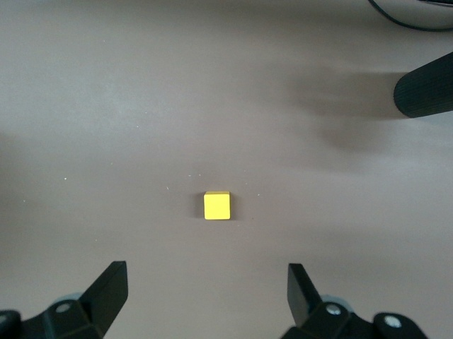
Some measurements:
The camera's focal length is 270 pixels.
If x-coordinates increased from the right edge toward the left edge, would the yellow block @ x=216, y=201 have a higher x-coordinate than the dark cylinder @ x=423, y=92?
Yes.
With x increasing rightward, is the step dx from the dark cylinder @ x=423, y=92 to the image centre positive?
No.
